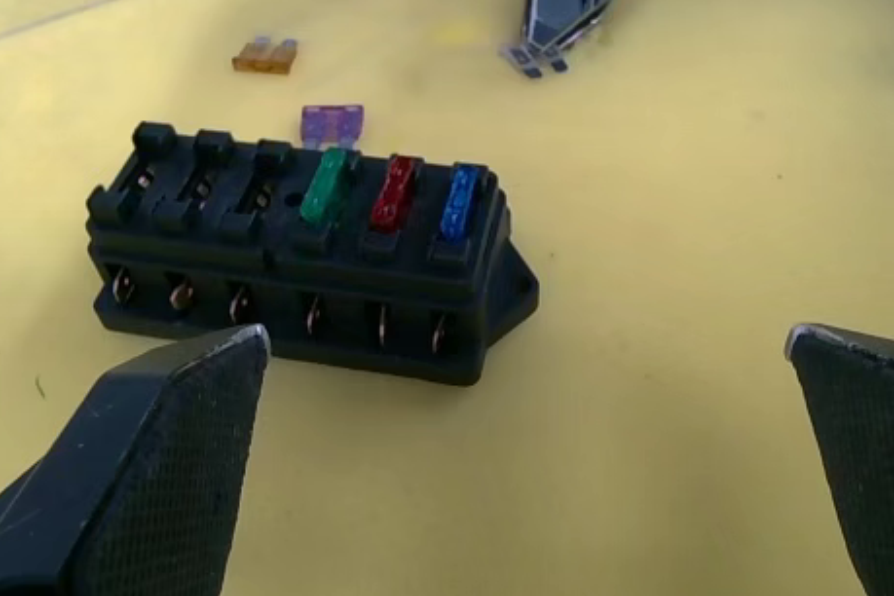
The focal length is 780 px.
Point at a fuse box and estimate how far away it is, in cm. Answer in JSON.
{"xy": [372, 263], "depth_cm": 16.3}
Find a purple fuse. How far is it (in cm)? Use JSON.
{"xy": [330, 125], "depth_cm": 22.9}
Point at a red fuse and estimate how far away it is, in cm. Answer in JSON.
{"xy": [390, 213], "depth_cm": 16.3}
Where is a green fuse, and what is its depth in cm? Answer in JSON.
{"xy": [330, 184], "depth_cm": 16.8}
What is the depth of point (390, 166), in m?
0.172
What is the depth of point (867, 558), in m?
0.085
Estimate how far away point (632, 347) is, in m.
0.177
